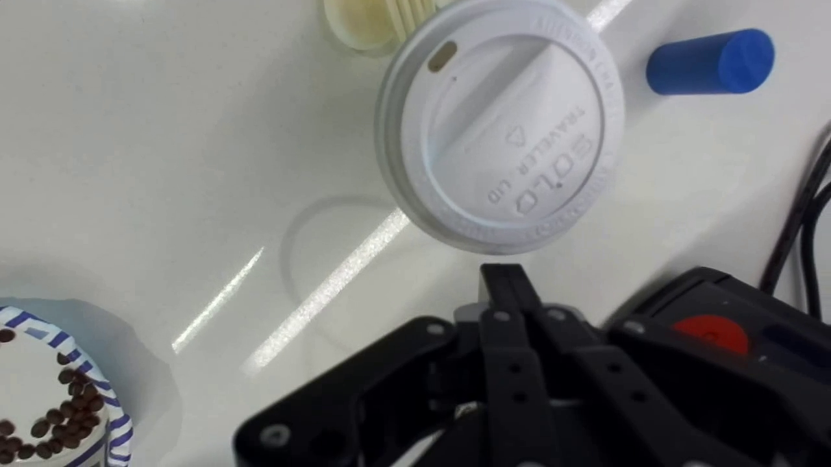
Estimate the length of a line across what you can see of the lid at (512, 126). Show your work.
Real size ~ 8.0 cm
Opposite edges: (376, 126), (622, 126)
Apparent size = 622 - 376 = 246 px
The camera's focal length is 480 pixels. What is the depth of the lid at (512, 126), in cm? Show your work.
Distance = focal length * real size / apparent size = 480 * 8.0 / 246 = 15.6 cm
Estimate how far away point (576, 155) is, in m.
0.15
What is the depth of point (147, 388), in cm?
29.9
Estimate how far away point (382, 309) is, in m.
0.30
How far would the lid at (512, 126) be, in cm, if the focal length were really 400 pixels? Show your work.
Distance = focal length * real size / apparent size = 400 * 8.0 / 246 = 13.0 cm
